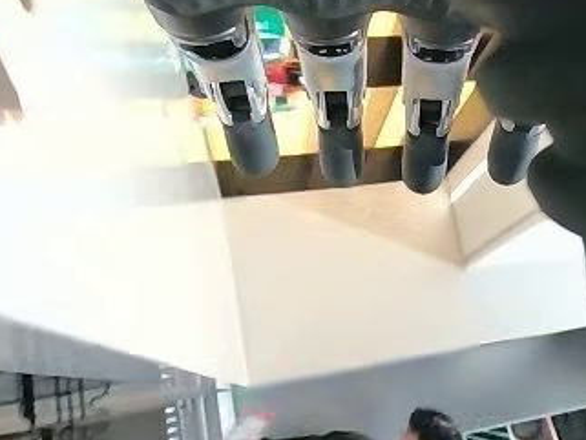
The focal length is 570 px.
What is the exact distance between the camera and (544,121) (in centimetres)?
6.2

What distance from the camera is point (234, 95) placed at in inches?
6.23

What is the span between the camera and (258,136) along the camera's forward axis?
17.4 centimetres

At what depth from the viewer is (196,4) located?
0.099 m

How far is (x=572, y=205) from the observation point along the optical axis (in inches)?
2.45

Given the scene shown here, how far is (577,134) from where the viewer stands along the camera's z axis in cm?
5.9
